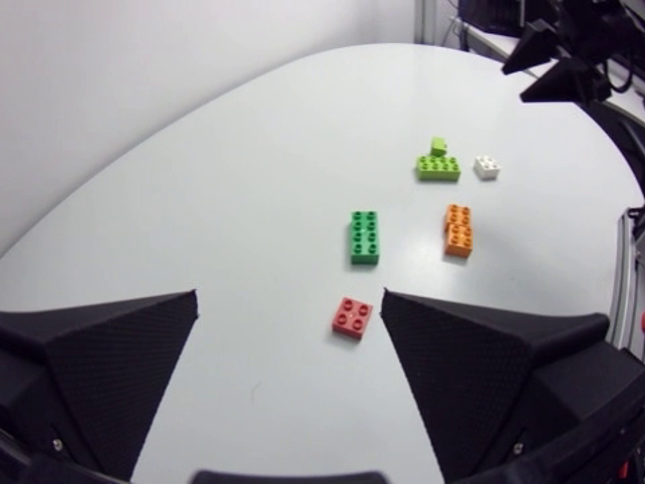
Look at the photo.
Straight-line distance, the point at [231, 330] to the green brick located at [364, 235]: 178 millimetres.
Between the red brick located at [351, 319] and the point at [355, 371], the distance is 52 millimetres.
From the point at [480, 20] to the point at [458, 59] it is 513 millimetres.
